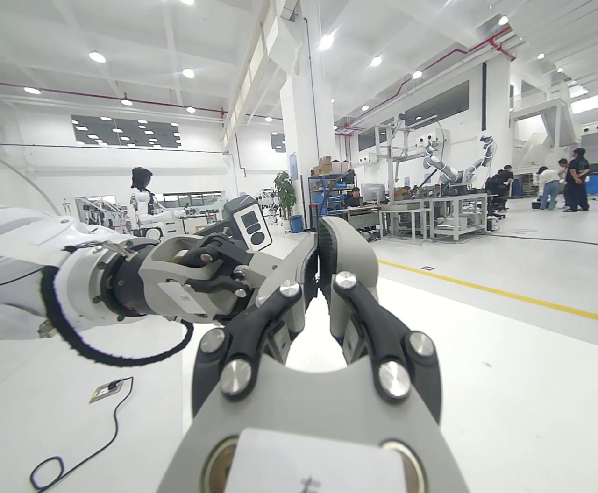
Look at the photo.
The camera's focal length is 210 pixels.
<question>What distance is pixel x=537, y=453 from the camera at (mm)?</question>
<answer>About 214 mm</answer>
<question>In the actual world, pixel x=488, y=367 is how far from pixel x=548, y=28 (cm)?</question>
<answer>About 611.3 cm</answer>
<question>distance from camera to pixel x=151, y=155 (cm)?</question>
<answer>About 620.8 cm</answer>
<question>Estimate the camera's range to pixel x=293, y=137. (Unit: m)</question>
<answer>About 4.720 m</answer>
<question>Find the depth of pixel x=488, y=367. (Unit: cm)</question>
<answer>About 32.7 cm</answer>
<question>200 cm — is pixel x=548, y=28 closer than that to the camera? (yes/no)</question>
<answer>No</answer>
